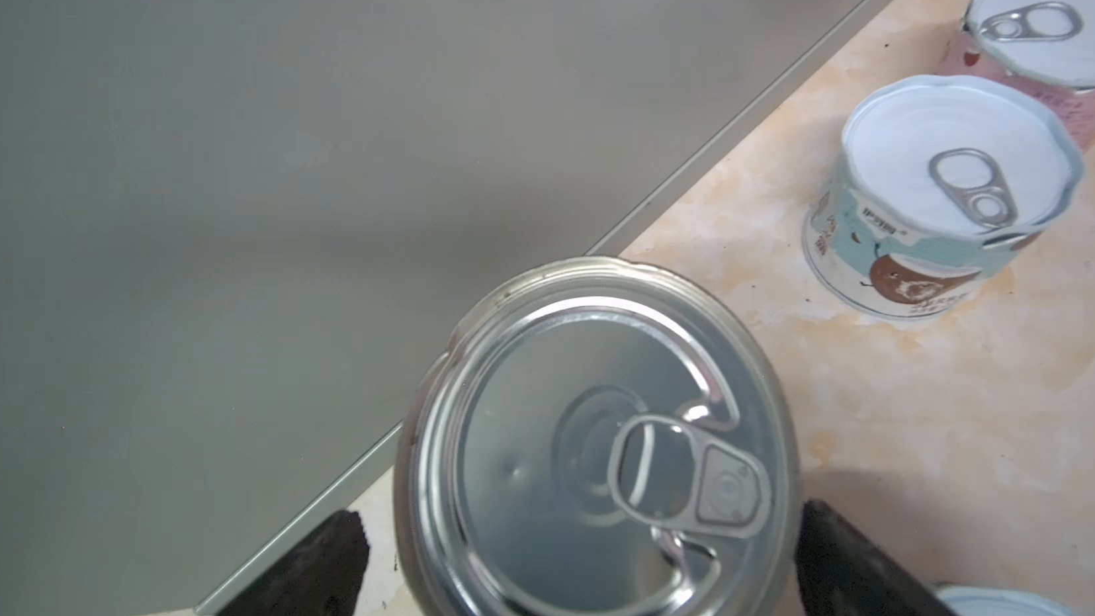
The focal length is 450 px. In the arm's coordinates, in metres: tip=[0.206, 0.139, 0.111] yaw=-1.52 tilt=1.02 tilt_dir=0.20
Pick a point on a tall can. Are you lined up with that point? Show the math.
Tall can: pixel (959, 169)
Spot straight below the gripper: (572, 528)
Error right in the picture: about 0.136 m
Error up in the picture: about 0.108 m
Picture right, in the arm's axes = (cos(yaw), sin(yaw)) = (cos(-1.52), sin(-1.52)) = (0.051, -0.999)
Picture up, in the arm's axes = (-sin(yaw), cos(yaw)) = (0.999, 0.051)
Move = error right * picture right + error up * picture up = 0.136 * (0.051, -0.999) + 0.108 * (0.999, 0.051) = (0.115, -0.130) m
Goal = tip + move = (0.206, 0.139) + (0.115, -0.130) = (0.321, 0.009) m
Distance to move = sqrt(0.115^2 + (-0.130)^2) = 0.174 m
Lined up (within 0.02 m)? 0.174 >= 0.02, so no
